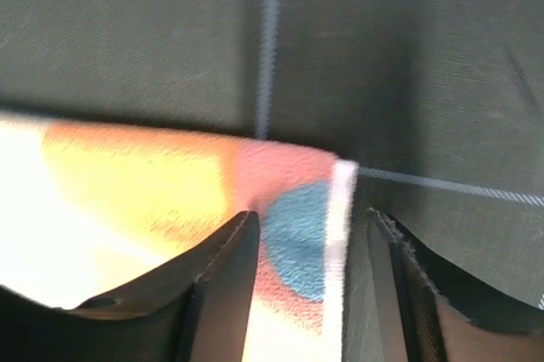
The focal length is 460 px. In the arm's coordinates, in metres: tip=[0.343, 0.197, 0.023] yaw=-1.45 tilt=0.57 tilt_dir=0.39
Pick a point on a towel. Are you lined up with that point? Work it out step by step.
Towel: pixel (64, 210)
Where the gripper would land: (312, 224)
Error right in the picture ≈ -0.089 m
Error up in the picture ≈ -0.001 m
Picture right, in the arm's axes = (cos(yaw), sin(yaw)) = (cos(-1.45), sin(-1.45)) = (0.121, -0.993)
Picture up, in the arm's axes = (-sin(yaw), cos(yaw)) = (0.993, 0.121)
Move = error right × picture right + error up × picture up = -0.089 × (0.121, -0.993) + (-0.001) × (0.993, 0.121) = (-0.012, 0.088) m
Target = tip + move = (0.343, 0.197) + (-0.012, 0.088) = (0.331, 0.285) m
Length of the move = √((-0.012)² + 0.088²) = 0.089 m
Lined up (within 0.02 m)? 0.089 ≥ 0.02, so no
